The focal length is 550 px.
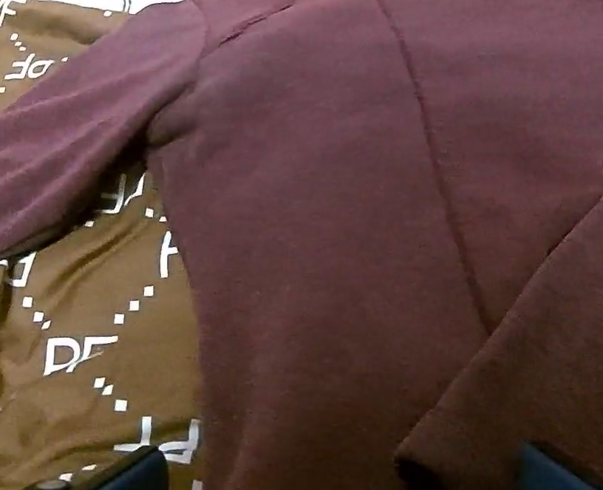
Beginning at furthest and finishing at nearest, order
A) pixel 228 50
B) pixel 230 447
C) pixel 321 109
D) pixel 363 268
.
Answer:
pixel 228 50 > pixel 321 109 > pixel 363 268 > pixel 230 447

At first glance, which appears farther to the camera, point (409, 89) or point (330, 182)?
point (409, 89)

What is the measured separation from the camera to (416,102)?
0.840ft

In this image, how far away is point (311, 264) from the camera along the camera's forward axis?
0.664 ft

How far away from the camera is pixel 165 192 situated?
260mm

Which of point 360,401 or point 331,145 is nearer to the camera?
point 360,401

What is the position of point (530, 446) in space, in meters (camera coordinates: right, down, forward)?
(0.057, 0.049, 0.120)

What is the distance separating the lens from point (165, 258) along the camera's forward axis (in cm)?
23.9

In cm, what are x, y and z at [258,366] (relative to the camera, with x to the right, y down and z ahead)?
(-1.5, 4.0, 17.8)

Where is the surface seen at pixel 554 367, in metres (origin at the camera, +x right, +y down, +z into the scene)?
(0.074, 0.035, 0.145)

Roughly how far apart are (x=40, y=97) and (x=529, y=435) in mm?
307

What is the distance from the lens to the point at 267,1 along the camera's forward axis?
1.082 feet

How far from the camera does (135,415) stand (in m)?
0.18

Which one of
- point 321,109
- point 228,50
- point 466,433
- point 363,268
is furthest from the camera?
point 228,50

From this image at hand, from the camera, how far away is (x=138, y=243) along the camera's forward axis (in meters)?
0.25

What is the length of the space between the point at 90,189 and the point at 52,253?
0.116 ft

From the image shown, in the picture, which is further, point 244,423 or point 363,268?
point 363,268

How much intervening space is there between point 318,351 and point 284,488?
0.160ft

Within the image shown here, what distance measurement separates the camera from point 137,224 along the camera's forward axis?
26.0cm

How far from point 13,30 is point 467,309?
1.196 feet

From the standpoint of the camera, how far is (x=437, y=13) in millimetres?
277

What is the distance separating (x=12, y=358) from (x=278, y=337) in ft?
0.40

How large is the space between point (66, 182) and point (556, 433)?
229 mm
